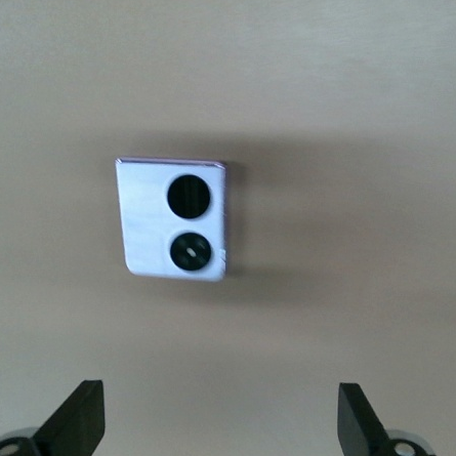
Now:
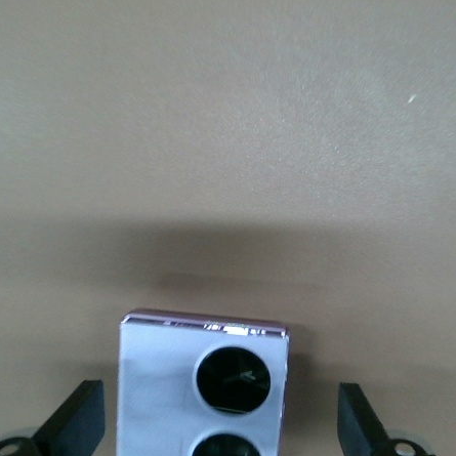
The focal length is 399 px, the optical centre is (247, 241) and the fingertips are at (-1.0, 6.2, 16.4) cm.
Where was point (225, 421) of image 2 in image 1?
[187, 224]
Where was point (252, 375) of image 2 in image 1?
[202, 194]
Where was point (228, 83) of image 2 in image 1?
out of view
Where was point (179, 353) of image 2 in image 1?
[154, 180]
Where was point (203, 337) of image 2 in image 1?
[168, 169]
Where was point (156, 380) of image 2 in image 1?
[142, 199]
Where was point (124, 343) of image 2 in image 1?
[119, 176]
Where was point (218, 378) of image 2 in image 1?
[181, 198]
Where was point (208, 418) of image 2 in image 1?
[176, 222]
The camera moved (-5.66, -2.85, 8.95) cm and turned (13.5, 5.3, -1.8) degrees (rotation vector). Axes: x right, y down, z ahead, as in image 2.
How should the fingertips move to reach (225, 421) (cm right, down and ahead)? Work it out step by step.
Match in image 1: (187, 224)
Lens distortion: small
With the camera's turn undone = (187, 224) rotated by (-13.5, -5.3, 1.8) degrees = (146, 317)
Shift in y = 317 - 421 = -104 px
Pixels from centre = 317 - 241 = 76 px
Depth = (focal length × move down - pixels from centre × move ahead) / shift = (399 × (-2.85) - 76 × 8.95) / (-104) = (-1137.15 - 680.2) / (-104) = -1817.35 / (-104) = 17.5 cm
Right of the camera = (x - centre x) × depth / focal length = (225 - 247) × 17.5 / 399 = -1.0 cm
Down from the camera = (y - centre y) × depth / focal length = (421 - 241) × 17.5 / 399 = 7.9 cm
From the fingertips = (right, down, depth) - fingertips = (-1.0, 7.9, 17.5) - (-1.0, 6.2, 16.4) = (0.0, 1.7, 1.1) cm
Between the fingers? no
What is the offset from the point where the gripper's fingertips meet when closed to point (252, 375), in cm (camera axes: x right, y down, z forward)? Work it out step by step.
Match in image 1: (202, 194)
Lens distortion: small
With the camera's turn undone = (202, 194) rotated by (-13.5, -5.3, 1.8) degrees = (164, 286)
Shift in y = 286 - 375 = -89 px
Pixels from centre = 286 - 241 = 45 px
Depth = (focal length × move down - pixels from centre × move ahead) / shift = (399 × (-2.85) - 45 × 8.95) / (-89) = (-1137.15 - 402.75) / (-89) = -1539.9 / (-89) = 17.3 cm
Right of the camera = (x - centre x) × depth / focal length = (252 - 247) × 17.3 / 399 = 0.2 cm
Down from the camera = (y - centre y) × depth / focal length = (375 - 241) × 17.3 / 399 = 5.8 cm
From the fingertips = (right, down, depth) - fingertips = (0.2, 5.8, 17.3) - (-1.0, 6.2, 16.4) = (1.2, -0.4, 0.9) cm
Between the fingers? maybe
